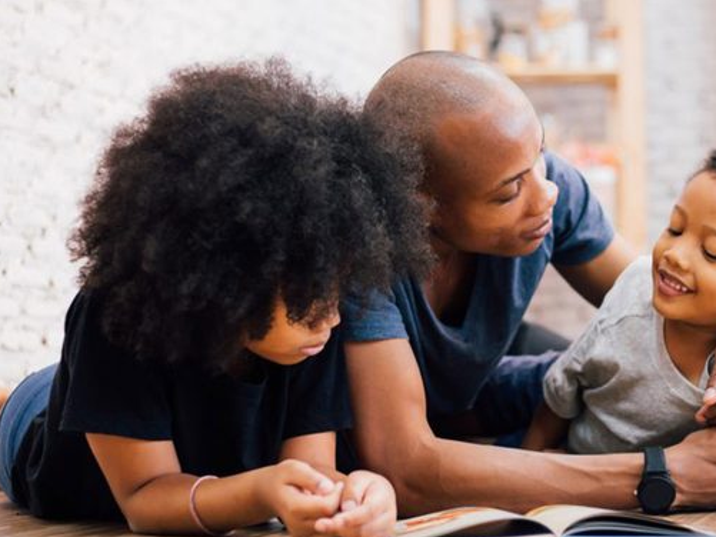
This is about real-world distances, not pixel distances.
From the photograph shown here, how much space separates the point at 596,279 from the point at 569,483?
804 millimetres

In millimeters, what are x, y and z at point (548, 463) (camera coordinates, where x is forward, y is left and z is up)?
(2053, -311, -319)

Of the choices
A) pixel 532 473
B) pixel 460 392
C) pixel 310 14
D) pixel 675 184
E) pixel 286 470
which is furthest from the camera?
pixel 675 184

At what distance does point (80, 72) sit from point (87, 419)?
188cm

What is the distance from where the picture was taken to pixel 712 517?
209 cm

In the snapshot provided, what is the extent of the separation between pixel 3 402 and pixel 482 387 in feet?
3.62

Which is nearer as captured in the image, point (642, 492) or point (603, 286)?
point (642, 492)

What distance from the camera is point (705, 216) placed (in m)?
2.26

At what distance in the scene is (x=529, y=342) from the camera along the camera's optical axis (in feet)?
12.1

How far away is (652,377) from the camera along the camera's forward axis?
7.57 feet

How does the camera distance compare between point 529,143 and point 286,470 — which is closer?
point 286,470

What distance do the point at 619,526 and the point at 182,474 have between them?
63cm

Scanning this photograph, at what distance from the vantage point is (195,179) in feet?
5.62

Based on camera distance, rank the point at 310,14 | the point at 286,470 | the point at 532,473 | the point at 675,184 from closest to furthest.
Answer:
1. the point at 286,470
2. the point at 532,473
3. the point at 310,14
4. the point at 675,184

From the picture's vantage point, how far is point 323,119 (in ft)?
5.99

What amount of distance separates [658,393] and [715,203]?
365mm

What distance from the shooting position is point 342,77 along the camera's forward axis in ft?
17.7

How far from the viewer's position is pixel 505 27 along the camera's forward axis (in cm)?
592

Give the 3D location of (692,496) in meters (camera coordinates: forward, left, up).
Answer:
(2.09, -0.56, -0.38)

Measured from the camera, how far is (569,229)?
2662 mm

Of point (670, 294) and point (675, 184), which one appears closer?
point (670, 294)

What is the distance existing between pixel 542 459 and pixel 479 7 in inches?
162

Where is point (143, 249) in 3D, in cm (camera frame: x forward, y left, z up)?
(173, 29, 3)
